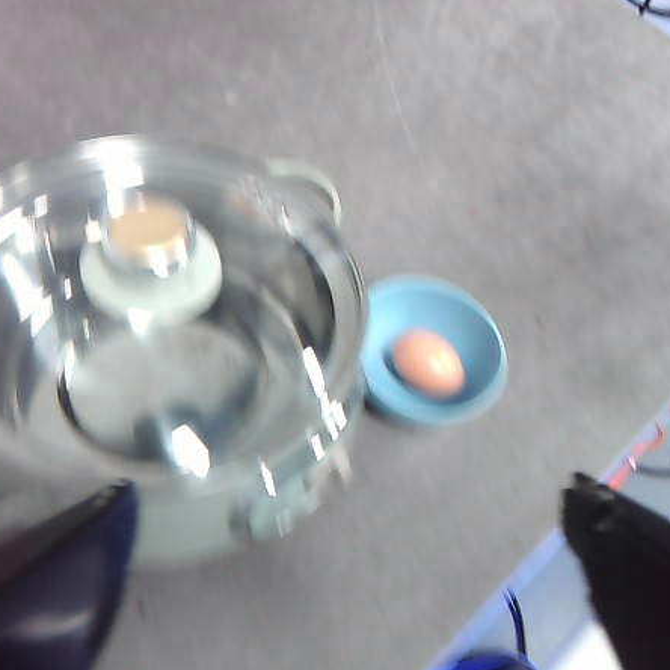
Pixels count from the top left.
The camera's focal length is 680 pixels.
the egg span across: 6 centimetres
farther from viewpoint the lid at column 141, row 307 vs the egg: the egg
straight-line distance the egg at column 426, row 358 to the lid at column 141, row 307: 23 centimetres
